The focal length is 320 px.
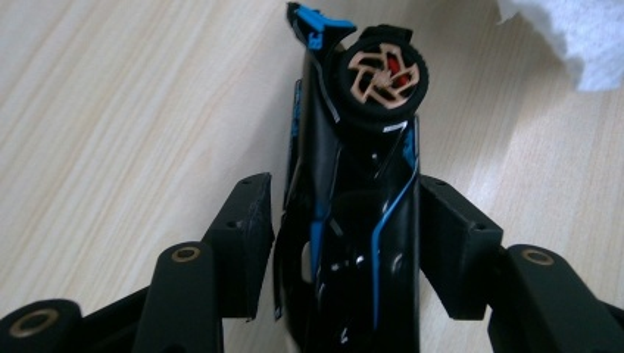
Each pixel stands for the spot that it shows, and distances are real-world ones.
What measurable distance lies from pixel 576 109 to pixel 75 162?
224mm

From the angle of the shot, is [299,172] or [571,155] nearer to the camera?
[299,172]

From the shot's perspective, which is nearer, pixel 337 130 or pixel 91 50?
pixel 337 130

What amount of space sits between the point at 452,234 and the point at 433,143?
0.224 ft

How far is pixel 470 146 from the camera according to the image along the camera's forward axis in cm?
13.4

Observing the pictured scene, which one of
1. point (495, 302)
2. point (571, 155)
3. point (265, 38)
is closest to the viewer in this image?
point (495, 302)

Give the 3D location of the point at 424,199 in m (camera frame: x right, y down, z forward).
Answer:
(0.032, 0.006, 0.090)

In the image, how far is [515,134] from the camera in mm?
133

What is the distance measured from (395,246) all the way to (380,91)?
0.037 m

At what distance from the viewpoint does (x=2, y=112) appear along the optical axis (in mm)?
160

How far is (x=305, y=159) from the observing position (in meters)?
0.081

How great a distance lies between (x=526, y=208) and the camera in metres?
0.127

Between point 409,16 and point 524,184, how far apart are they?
0.298 ft

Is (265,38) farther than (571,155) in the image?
Yes

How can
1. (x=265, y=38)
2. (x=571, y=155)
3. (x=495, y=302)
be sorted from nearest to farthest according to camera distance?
1. (x=495, y=302)
2. (x=571, y=155)
3. (x=265, y=38)

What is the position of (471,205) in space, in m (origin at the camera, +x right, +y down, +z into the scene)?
(0.040, 0.007, 0.080)

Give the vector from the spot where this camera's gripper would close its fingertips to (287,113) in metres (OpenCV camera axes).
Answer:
(-0.021, -0.036, 0.031)

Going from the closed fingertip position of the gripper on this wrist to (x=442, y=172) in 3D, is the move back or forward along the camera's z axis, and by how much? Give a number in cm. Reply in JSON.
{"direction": "forward", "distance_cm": 1.9}

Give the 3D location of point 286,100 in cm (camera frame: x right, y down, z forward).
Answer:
(-1.2, -3.5, 14.6)

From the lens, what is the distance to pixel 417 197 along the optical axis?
8.0 centimetres

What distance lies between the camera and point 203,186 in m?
0.142

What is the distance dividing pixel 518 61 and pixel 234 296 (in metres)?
0.150

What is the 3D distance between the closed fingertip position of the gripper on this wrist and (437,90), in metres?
0.070

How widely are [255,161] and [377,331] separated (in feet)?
0.296

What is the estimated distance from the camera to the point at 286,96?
14.7 centimetres

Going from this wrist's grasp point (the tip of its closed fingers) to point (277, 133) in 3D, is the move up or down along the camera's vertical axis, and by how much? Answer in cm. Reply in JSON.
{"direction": "up", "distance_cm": 2.7}

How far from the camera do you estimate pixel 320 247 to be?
76 mm
